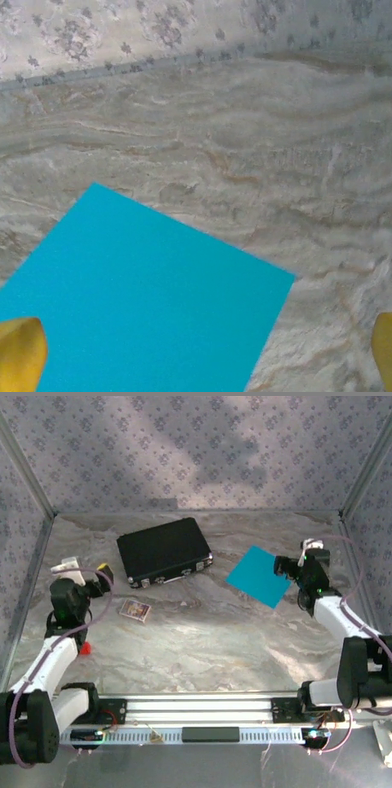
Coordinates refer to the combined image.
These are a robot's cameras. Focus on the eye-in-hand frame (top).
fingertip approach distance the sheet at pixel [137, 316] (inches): 4
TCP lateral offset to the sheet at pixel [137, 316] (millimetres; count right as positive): -50
